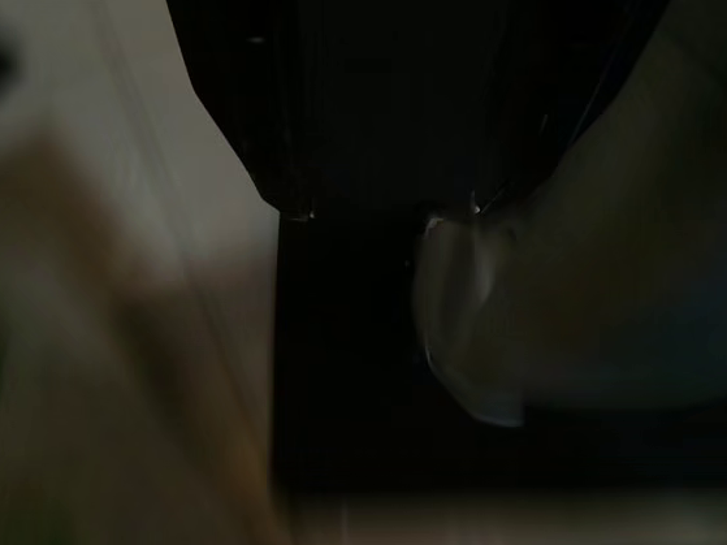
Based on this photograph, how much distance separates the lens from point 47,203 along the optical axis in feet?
2.576

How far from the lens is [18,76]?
804 mm

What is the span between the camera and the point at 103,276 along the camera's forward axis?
75.3cm

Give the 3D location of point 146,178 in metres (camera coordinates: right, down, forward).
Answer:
(-0.322, -0.139, 0.748)

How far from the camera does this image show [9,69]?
2.647 ft

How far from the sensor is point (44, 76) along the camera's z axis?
0.797 m

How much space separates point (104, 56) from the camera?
778 millimetres

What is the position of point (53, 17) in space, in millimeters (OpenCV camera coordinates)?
(-499, -412, 804)

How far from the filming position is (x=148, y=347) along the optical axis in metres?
0.748

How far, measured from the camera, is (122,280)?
75.0 cm

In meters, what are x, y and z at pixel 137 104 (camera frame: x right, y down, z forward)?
(-0.339, -0.251, 0.755)

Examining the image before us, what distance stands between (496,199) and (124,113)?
0.803m

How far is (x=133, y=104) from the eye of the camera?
756mm
